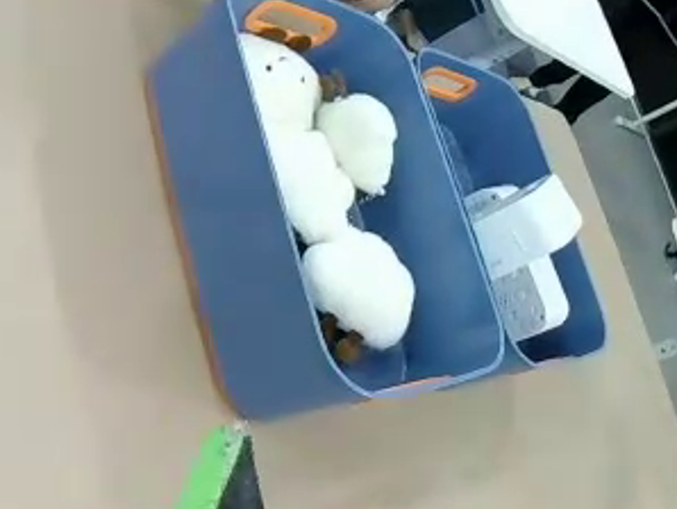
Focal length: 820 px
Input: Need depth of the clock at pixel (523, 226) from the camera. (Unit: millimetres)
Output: 676mm
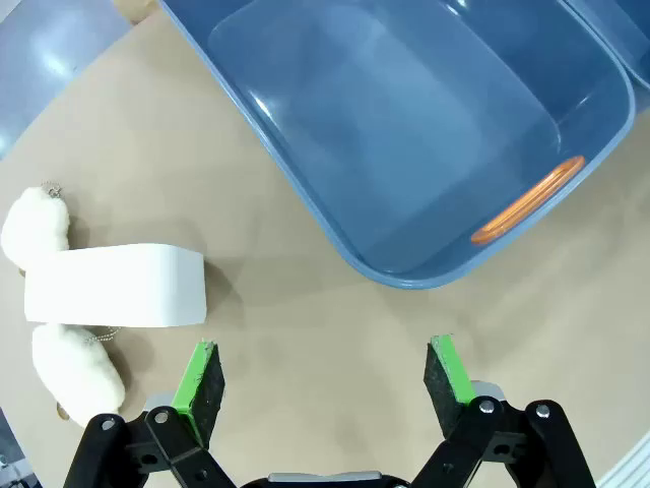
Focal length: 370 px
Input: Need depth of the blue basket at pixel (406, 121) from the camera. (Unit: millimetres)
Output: 250mm
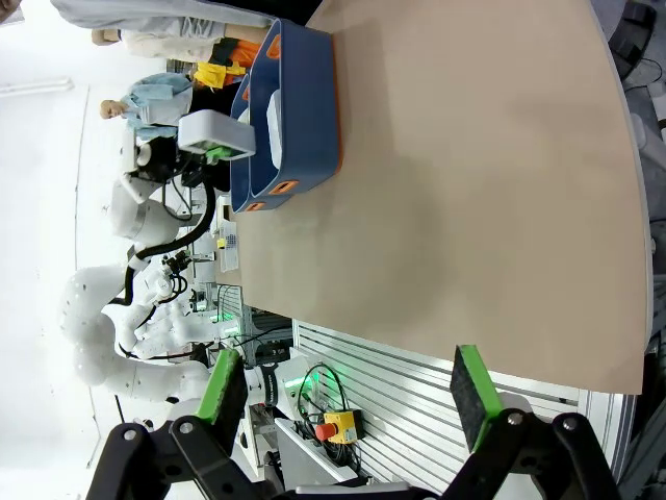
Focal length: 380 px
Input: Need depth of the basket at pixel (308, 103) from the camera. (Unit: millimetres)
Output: 516mm
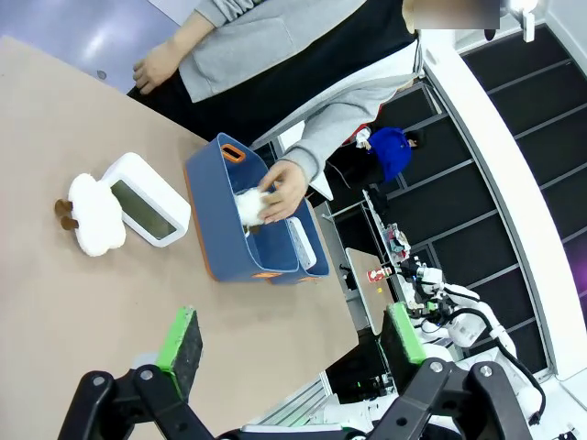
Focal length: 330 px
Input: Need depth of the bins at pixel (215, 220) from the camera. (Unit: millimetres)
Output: 565mm
